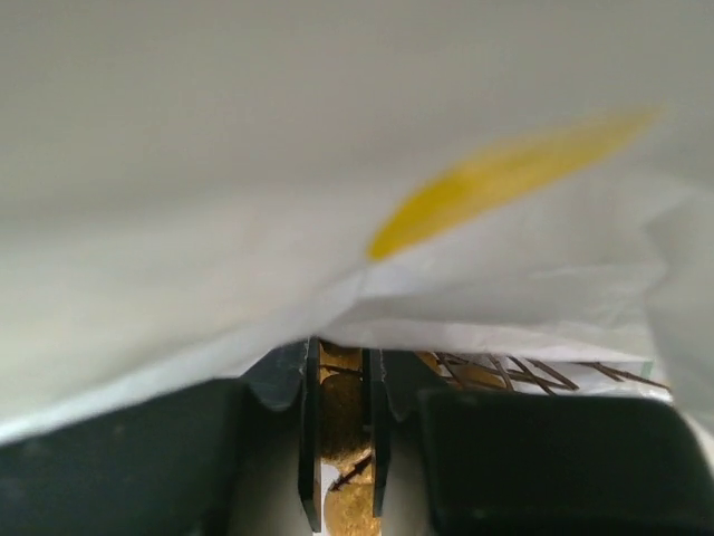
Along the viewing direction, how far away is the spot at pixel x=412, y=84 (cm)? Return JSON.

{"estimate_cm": 13.5}

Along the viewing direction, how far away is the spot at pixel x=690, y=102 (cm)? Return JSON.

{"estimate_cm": 14.3}

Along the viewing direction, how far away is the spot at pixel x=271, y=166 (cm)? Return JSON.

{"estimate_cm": 14.2}

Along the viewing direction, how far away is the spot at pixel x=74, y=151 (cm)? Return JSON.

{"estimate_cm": 13.3}

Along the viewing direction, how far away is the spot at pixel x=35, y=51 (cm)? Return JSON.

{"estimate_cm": 11.7}

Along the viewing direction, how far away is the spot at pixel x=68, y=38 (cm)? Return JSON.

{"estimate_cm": 11.8}

